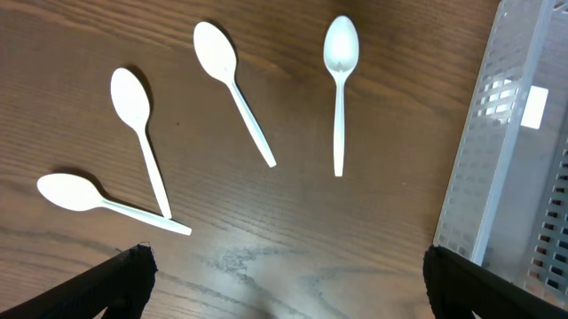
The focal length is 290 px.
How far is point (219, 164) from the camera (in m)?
0.318
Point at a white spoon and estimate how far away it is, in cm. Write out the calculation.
Location: (66, 189)
Edges: (37, 182), (177, 222)
Size in the image = √((177 − 37)² + (222 − 182)²) = 146 px
Physical size ≈ 15.4 cm
Depth = focal length × physical size / size in the image = 290 × 15.4 / 146 = 30.6 cm
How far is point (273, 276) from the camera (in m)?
0.322
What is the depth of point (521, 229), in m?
0.317
